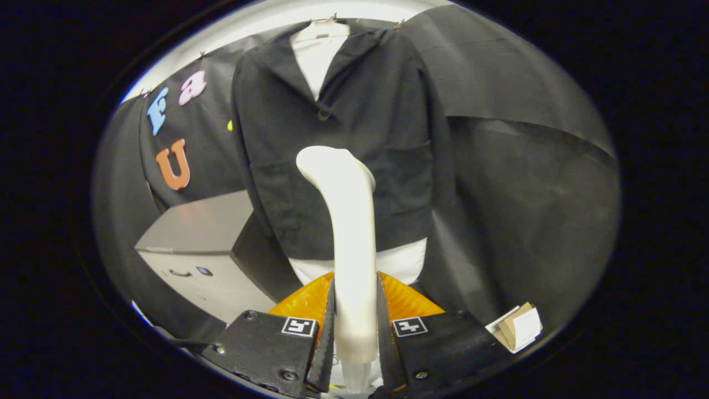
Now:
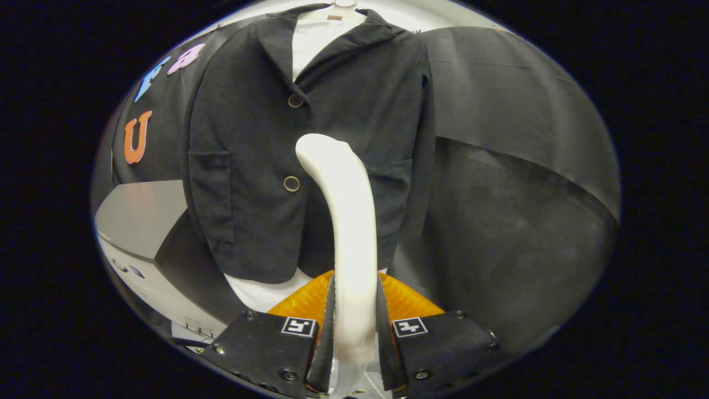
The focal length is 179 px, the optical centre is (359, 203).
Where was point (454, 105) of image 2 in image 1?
[460, 83]
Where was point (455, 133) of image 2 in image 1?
[469, 110]
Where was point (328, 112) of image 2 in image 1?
[351, 117]
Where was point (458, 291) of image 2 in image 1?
[503, 261]
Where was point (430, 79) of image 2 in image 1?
[425, 70]
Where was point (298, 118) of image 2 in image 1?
[330, 127]
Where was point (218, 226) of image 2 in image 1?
[284, 217]
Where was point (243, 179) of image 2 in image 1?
[300, 178]
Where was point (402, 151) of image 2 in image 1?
[418, 135]
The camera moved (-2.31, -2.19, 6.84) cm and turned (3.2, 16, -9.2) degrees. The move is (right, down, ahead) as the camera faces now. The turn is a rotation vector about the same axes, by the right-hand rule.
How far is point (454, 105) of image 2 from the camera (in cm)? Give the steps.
Same point in image 1: (460, 83)
Lens distortion: too large to triangulate
Depth ~ 43.5 cm
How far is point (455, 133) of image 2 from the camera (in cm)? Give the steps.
Same point in image 1: (469, 110)
Lens distortion: too large to triangulate
Depth ~ 46.0 cm
